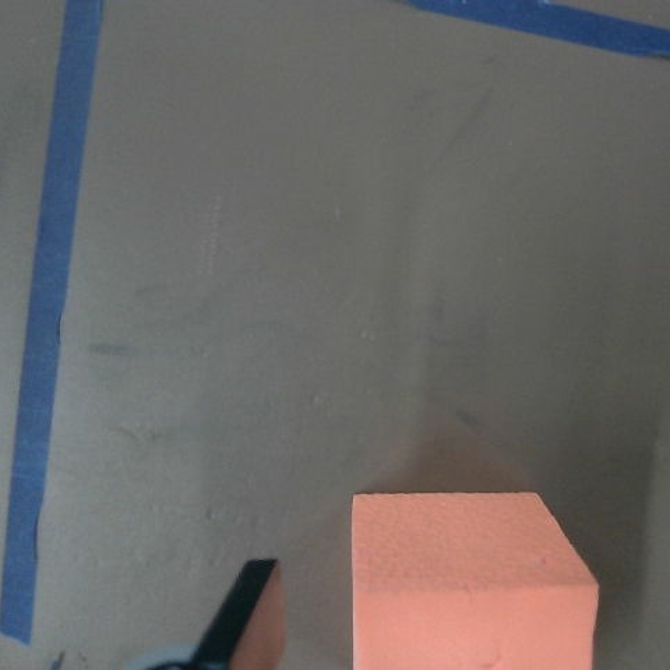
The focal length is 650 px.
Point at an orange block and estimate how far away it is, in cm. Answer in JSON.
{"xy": [471, 579], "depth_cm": 15.5}
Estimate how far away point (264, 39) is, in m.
0.19
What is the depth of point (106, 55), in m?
0.18
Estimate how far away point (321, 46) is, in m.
0.19
